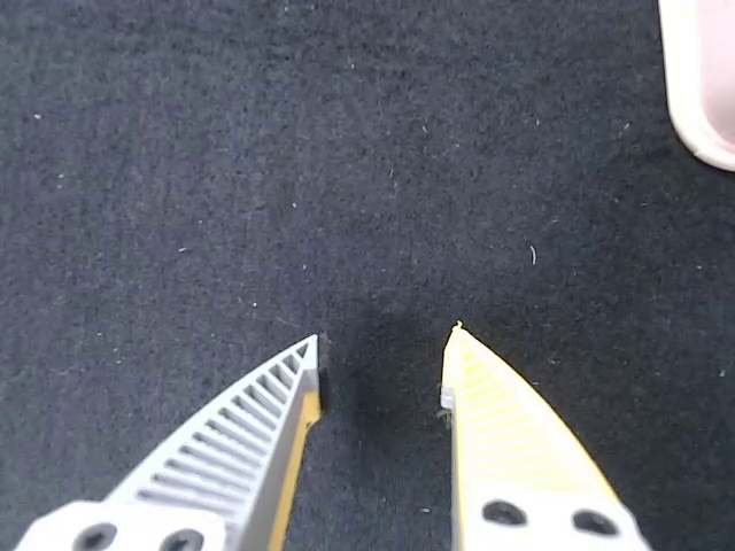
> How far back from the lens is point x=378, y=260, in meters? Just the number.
0.147
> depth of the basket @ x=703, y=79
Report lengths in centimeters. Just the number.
14.2
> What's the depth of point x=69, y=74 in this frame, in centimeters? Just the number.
15.7
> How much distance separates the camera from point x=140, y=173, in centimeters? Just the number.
15.3
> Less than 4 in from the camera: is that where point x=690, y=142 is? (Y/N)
N
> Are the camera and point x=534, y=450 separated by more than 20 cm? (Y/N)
N
